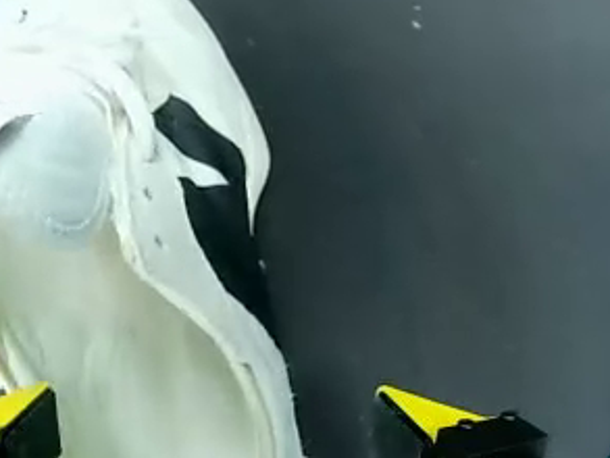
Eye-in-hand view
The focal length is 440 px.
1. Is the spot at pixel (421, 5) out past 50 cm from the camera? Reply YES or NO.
NO
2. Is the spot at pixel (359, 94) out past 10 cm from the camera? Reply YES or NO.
YES
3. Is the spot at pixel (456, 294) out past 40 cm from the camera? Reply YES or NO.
NO
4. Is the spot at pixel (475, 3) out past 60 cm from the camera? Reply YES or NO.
NO
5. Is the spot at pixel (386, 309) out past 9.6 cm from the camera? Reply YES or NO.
YES
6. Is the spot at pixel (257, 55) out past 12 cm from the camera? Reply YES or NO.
YES
